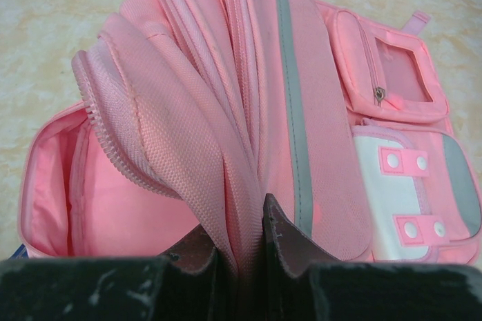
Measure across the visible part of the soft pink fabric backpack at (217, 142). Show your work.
Actual size ≈ 41.5 cm
Opposite edges: (32, 142), (457, 142)
Size in the image = 457 - 32 = 425 px
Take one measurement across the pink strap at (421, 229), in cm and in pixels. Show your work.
Actual size ≈ 2.6 cm
Opposite edges: (421, 215), (421, 245)
Size in the image = 245 - 215 = 30 px
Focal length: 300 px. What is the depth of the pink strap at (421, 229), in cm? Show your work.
Depth = focal length × actual size / size in the image = 300 × 2.6 / 30 = 26.0 cm
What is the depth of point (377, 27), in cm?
32.4
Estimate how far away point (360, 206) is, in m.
0.23
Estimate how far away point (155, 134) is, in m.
0.09
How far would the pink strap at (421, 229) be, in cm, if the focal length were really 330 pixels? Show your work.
Depth = focal length × actual size / size in the image = 330 × 2.6 / 30 = 28.6 cm
